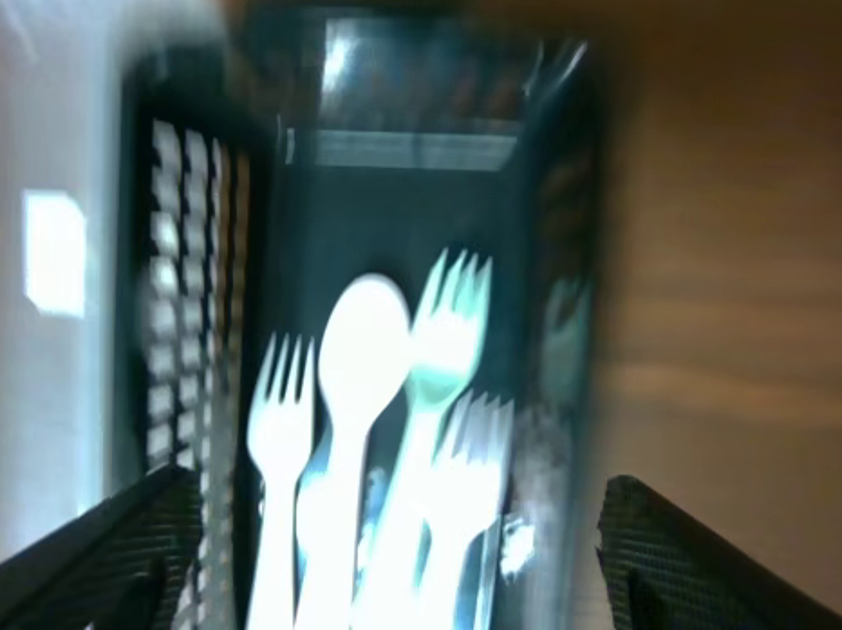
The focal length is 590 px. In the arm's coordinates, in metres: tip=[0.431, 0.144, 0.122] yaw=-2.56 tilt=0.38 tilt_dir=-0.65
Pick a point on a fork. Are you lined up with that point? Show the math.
Fork: at (463, 493)
Where the gripper would land: (441, 370)
Gap right in the image ~ 0.009 m
Gap up in the image ~ -0.047 m
Image right, in the arm's axes = (cos(yaw), sin(yaw)) = (cos(-2.56), sin(-2.56)) = (-0.836, -0.549)
Image up, in the arm's axes = (-sin(yaw), cos(yaw)) = (0.549, -0.836)
Move = gap right * image right + gap up * image up = 0.009 * (-0.836, -0.549) + (-0.047) * (0.549, -0.836) = (-0.033, 0.034) m
Goal = tip + move = (0.431, 0.144) + (-0.033, 0.034) = (0.398, 0.178) m
Length of the move = sqrt((-0.033)**2 + 0.034**2) = 0.047 m
Lined up (within 0.02 m)? 0.047 >= 0.02, so no
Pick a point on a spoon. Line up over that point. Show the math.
Spoon: at (367, 352)
Where the gripper would land: (441, 370)
Gap right in the image ~ -0.027 m
Gap up in the image ~ 0.007 m
Image right, in the arm's axes = (cos(yaw), sin(yaw)) = (cos(-2.56), sin(-2.56)) = (-0.836, -0.549)
Image up, in the arm's axes = (-sin(yaw), cos(yaw)) = (0.549, -0.836)
Move = gap right * image right + gap up * image up = -0.027 * (-0.836, -0.549) + 0.007 * (0.549, -0.836) = (0.026, 0.009) m
Goal = tip + move = (0.431, 0.144) + (0.026, 0.009) = (0.457, 0.153) m
Length of the move = sqrt(0.026**2 + 0.009**2) = 0.028 m
Lined up already (within 0.02 m)? 0.028 >= 0.02, so no
